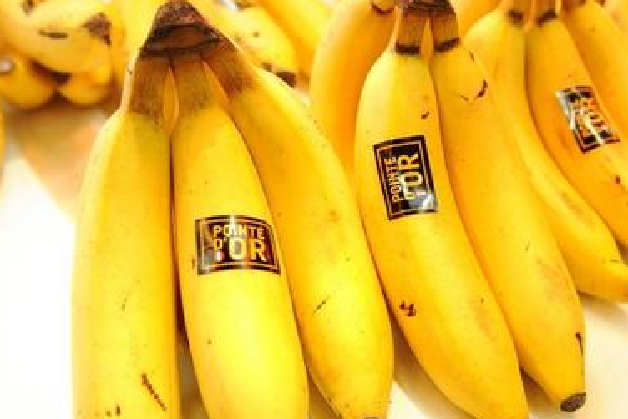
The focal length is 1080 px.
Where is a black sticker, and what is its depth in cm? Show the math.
Position in the image: (236, 244)
Endpoints: (197, 241), (276, 249)
Apparent size = √((276 − 197)² + (249 − 241)²) = 79 px
Physical size ≈ 2.8 cm
Distance = focal length × physical size / apparent size = 1080 × 2.8 / 79 = 38.3 cm
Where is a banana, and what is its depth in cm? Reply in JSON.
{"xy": [126, 304], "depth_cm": 38.0}
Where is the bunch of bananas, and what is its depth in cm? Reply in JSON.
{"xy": [222, 269], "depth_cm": 38.2}
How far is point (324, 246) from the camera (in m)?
0.407
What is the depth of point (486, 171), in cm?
42.9
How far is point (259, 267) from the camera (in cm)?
38.6
